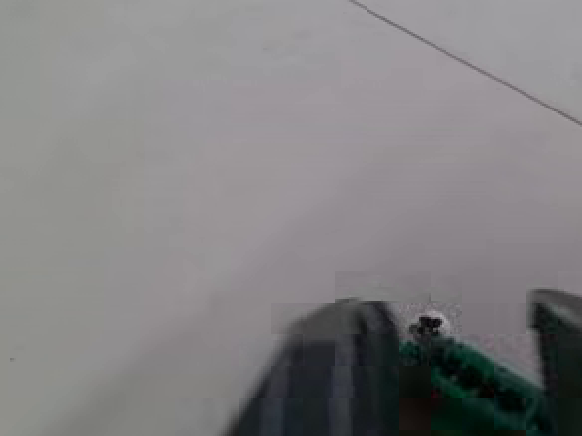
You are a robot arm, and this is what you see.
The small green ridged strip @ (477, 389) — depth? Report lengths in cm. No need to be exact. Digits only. 10
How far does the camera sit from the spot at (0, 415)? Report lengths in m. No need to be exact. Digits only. 0.13
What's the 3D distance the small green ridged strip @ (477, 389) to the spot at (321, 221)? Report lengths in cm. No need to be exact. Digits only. 6
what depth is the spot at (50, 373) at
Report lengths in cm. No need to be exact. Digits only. 13
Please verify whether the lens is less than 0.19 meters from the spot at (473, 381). yes
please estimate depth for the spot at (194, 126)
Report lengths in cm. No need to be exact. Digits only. 18
